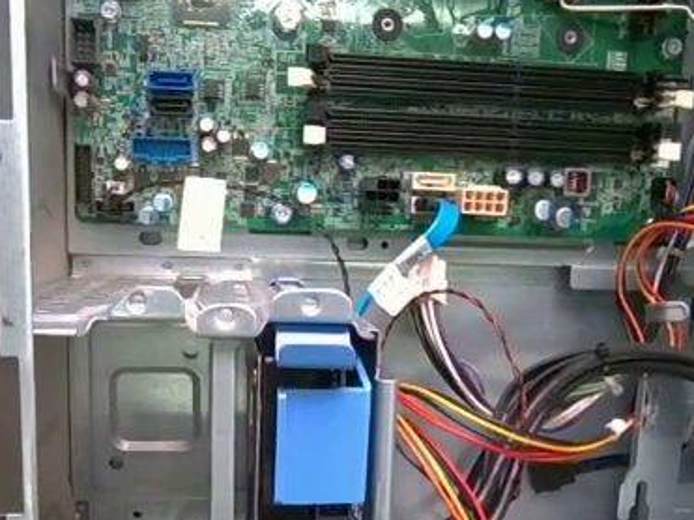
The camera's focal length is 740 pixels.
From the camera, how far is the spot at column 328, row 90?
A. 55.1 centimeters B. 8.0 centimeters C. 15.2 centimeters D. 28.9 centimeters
D
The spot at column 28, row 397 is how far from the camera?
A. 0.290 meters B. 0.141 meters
B
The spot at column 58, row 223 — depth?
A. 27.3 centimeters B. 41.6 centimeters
A
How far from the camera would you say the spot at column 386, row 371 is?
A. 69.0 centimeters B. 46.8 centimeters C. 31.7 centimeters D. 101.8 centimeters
C
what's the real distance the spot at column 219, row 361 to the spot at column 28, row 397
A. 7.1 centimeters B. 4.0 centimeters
B
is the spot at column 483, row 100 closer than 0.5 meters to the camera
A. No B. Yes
B
